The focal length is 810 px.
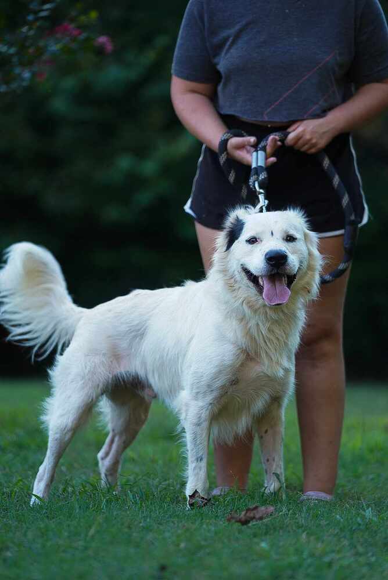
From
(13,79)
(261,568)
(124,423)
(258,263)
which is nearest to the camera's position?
(261,568)

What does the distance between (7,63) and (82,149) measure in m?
11.3

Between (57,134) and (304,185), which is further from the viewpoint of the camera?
(57,134)

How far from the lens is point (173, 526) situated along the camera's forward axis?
10.5ft

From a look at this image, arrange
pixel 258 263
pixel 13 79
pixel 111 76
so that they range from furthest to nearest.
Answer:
pixel 111 76
pixel 13 79
pixel 258 263

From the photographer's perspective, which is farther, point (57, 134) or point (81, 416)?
point (57, 134)

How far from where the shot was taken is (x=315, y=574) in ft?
8.83

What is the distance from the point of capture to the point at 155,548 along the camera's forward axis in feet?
9.47

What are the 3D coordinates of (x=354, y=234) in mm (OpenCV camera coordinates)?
(850, -298, 4305)

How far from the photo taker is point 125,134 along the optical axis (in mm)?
17469

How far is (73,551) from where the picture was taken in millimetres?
2875

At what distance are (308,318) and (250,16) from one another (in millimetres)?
1640

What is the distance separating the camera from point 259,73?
168 inches

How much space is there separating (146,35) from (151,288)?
18.3 ft

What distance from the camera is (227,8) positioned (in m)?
4.34

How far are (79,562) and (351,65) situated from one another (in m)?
2.99

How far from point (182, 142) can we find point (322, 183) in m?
12.1

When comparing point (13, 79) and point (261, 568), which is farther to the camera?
point (13, 79)

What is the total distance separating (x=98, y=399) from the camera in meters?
4.57

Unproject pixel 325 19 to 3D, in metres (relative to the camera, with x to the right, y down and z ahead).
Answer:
(0.69, -1.41, 4.22)

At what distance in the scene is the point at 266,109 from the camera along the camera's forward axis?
4.31m

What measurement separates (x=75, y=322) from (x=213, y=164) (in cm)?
127

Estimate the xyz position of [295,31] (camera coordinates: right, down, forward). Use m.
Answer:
(0.53, -1.35, 4.24)
